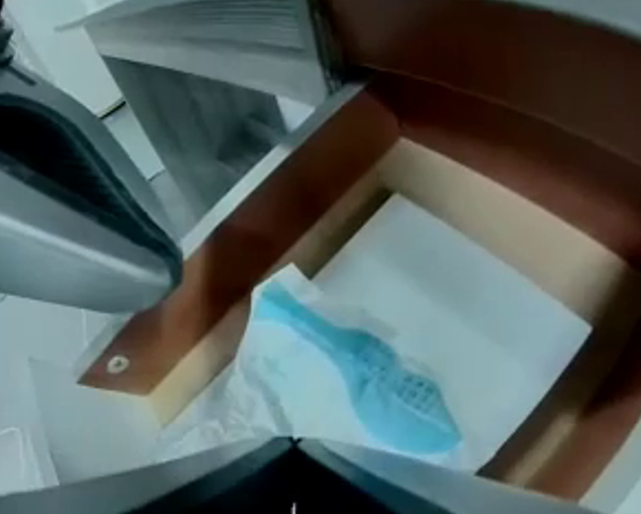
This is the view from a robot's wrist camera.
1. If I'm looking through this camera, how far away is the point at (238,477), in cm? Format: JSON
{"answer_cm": 7.4}
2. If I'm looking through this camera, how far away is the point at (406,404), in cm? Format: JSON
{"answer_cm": 11.2}
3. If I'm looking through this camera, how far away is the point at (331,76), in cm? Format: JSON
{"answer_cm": 16.5}
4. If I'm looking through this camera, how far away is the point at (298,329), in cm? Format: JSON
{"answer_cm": 12.4}
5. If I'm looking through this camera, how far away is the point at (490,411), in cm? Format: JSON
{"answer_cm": 12.2}
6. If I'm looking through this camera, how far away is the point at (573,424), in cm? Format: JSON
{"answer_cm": 11.5}
